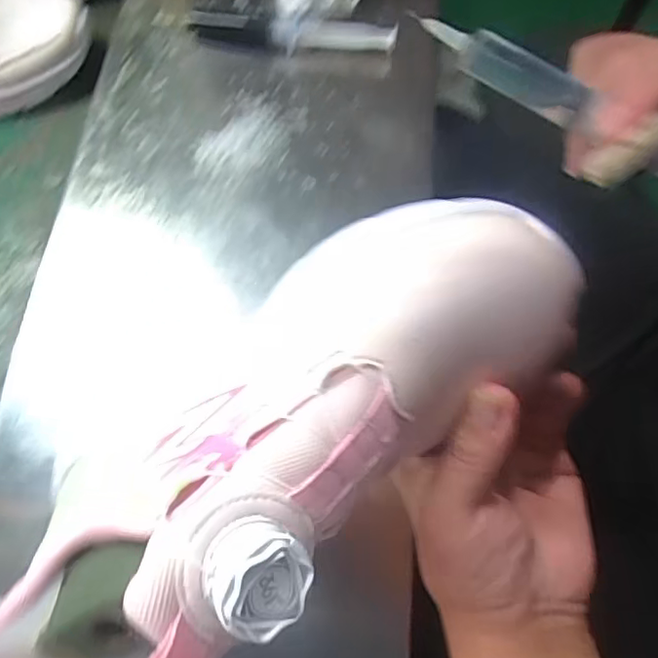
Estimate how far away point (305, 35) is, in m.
0.40
